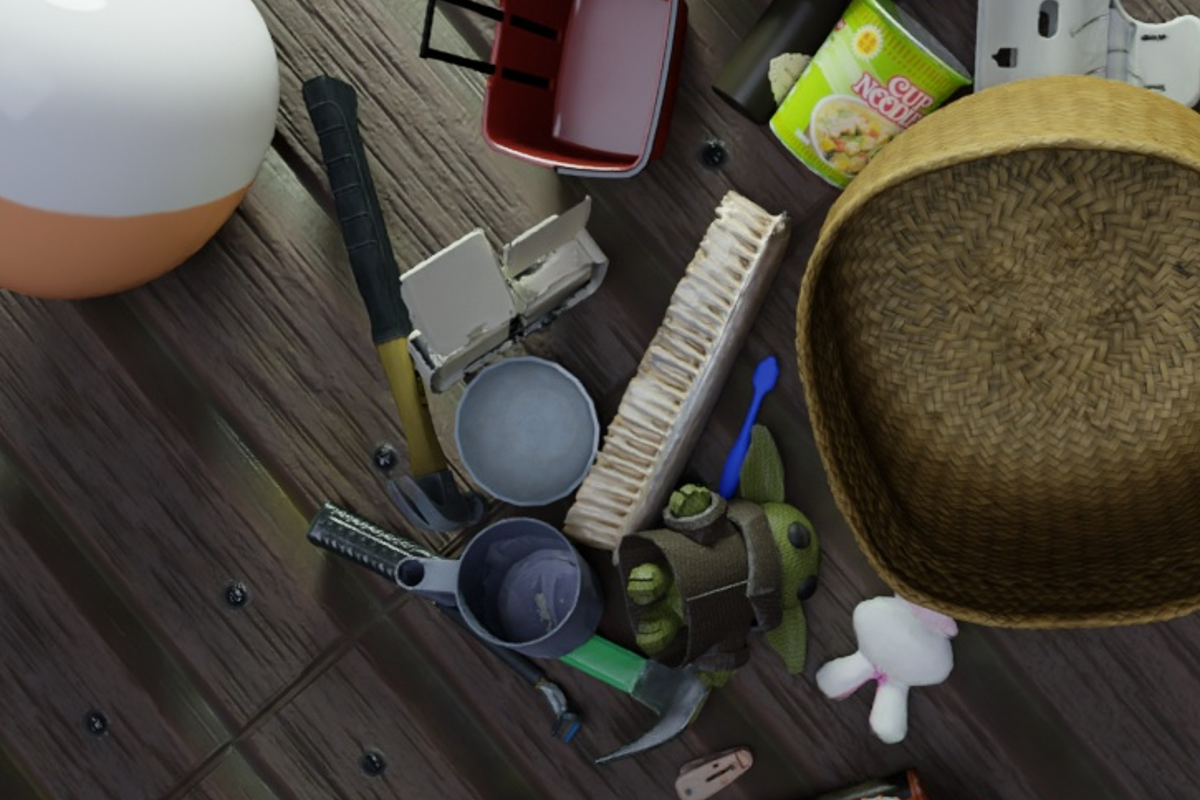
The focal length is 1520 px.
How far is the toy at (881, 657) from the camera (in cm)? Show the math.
Opposite edges: (951, 617), (878, 738)
Actual size across the line of sight ≈ 9.7 cm
Size in pixels = √((951 − 878)² + (738 − 617)²) = 141 px
Depth = focal length × actual size ÷ size in pixels = 1520 × 9.7 ÷ 141 = 104.6 cm
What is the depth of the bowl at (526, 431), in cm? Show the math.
Opposite edges: (526, 355), (526, 508)
Actual size across the line of sight ≈ 10.9 cm
Size in pixels = 508 − 355 = 153 px
Depth = focal length × actual size ÷ size in pixels = 1520 × 10.9 ÷ 153 = 108.3 cm
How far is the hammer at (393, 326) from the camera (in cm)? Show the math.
Opposite edges: (307, 79), (448, 533)
Actual size across the line of sight ≈ 33.5 cm
Size in pixels = √((448 − 307)² + (533 − 79)²) = 475 px
Depth = focal length × actual size ÷ size in pixels = 1520 × 33.5 ÷ 475 = 107.2 cm
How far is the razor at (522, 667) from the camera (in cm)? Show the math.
Opposite edges: (448, 605), (572, 741)
Actual size across the line of sight ≈ 13.5 cm
Size in pixels = √((572 − 448)² + (741 − 605)²) = 184 px
Depth = focal length × actual size ÷ size in pixels = 1520 × 13.5 ÷ 184 = 111.5 cm
